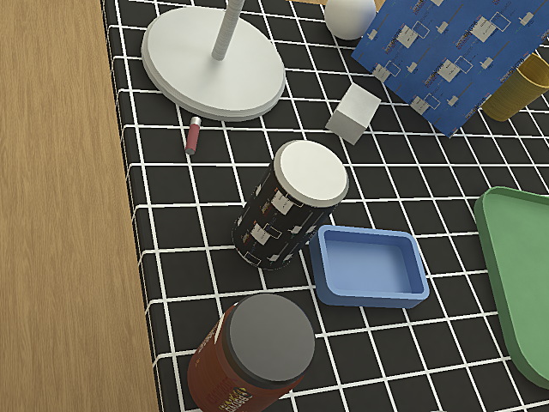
### Would the battery seen at [193, 136] be farther from the viewpoint than the jar seen at [252, 355]? (Y/N)
Y.

### The point at [322, 0] — depth, in centimetres?
198.3

### Tell me the distance between the block seen at [353, 113] and the battery seen at [193, 136]. In centimetres, please.
19.0

### Where along the depth axis is the cup seen at [521, 88], counting from the camera, in centimetres?
75.0

### Can you tell if the block seen at [353, 113] is closer to the camera than the point at [503, 103]? (Y/N)
Y.

### Is the point at [328, 298] set back farther from the camera than the point at [376, 1]? (Y/N)
N.

### Tell me the distance between the camera and the point at [334, 49]. In centimetres, please.
76.3

